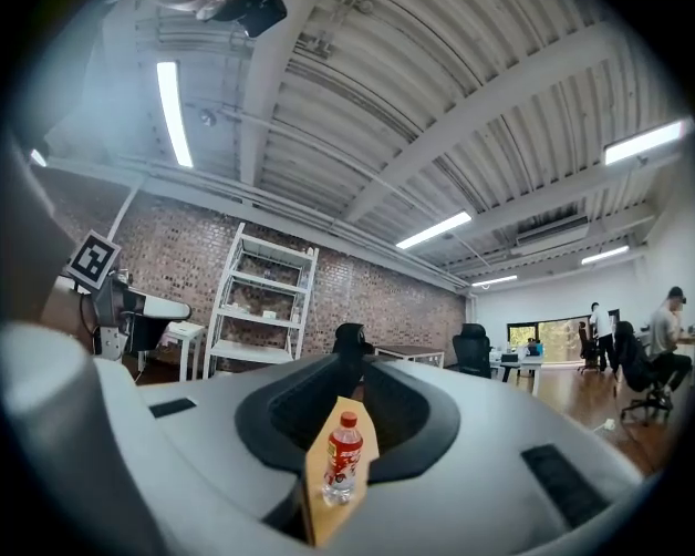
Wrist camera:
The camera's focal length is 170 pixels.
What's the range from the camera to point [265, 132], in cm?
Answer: The camera is 130.7 cm from point [265, 132].
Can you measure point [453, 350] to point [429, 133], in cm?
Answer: I'd say 495.0 cm.
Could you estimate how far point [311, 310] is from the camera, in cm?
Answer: Roughly 244.2 cm from the viewpoint.
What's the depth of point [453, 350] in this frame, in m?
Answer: Close to 4.018 m.
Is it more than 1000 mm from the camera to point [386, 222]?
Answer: yes
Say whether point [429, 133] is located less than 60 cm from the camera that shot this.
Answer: no
